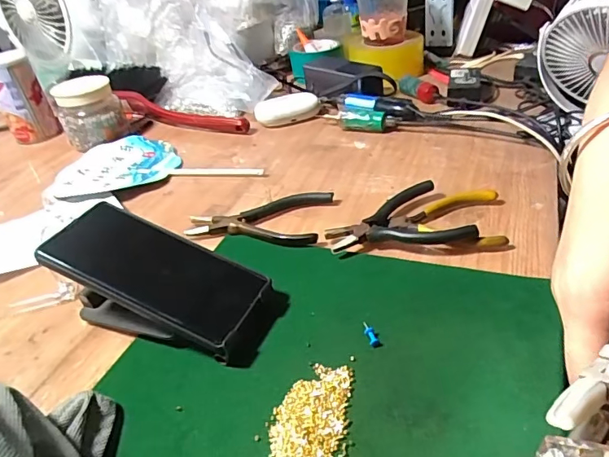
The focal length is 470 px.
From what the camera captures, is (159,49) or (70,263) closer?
(70,263)

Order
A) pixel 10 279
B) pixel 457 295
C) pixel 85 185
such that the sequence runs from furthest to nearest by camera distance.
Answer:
pixel 85 185 > pixel 10 279 > pixel 457 295

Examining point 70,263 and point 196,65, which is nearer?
point 70,263

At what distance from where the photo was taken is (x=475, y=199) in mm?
454

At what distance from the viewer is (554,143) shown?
0.521 meters

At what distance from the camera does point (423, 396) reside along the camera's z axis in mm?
300

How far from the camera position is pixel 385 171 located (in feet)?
1.741

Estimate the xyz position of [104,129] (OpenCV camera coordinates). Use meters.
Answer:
(-0.275, -0.136, 0.682)

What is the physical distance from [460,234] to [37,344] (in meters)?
0.357

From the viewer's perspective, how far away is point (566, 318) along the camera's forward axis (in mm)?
179

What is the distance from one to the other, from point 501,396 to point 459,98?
0.456m

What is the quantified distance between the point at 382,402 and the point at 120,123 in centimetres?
56.4

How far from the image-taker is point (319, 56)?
0.744m

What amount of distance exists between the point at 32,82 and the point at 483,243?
668 millimetres

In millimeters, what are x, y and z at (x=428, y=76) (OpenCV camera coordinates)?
(205, -250, 767)

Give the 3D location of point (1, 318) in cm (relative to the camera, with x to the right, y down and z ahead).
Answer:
(-26.2, 7.8, 43.5)

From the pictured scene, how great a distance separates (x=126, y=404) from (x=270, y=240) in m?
0.183

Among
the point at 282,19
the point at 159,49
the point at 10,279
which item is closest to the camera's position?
the point at 10,279

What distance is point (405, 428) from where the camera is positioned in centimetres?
28.5

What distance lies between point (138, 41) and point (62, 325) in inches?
21.87

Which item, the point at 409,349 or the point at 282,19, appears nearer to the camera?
the point at 409,349

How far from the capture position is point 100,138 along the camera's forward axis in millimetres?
686

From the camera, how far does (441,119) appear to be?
590 millimetres
